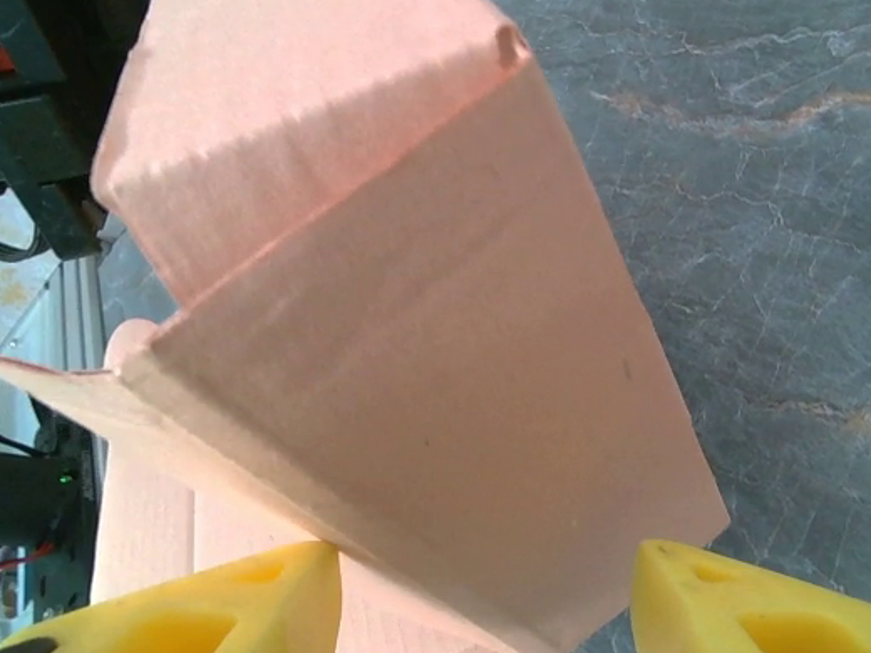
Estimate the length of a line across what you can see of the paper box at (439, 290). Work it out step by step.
Real size ~ 8.6 cm
Edge pixels: (116, 100), (695, 441)
Apparent size = sqrt((695 - 116)**2 + (441 - 100)**2) = 672 px
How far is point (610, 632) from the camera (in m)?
0.214
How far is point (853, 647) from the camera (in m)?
0.065
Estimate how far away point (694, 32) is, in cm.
27.4
